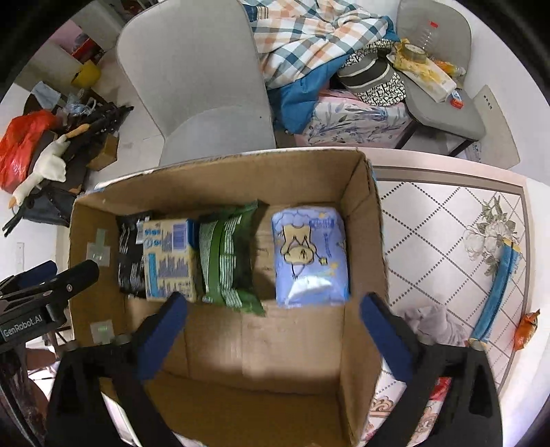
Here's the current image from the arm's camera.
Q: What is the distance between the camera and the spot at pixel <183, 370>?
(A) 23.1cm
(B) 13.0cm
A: (A) 23.1cm
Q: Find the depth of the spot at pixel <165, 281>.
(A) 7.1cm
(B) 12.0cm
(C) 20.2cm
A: (C) 20.2cm
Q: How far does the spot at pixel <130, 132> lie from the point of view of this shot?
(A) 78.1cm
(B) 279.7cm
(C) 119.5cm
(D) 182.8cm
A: (C) 119.5cm
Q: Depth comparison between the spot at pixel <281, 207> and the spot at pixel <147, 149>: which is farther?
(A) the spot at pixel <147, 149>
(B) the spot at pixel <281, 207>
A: (A) the spot at pixel <147, 149>
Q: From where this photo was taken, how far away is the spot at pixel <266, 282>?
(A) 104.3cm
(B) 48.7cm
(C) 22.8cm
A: (C) 22.8cm
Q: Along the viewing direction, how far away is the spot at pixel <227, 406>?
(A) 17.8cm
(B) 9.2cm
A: (A) 17.8cm
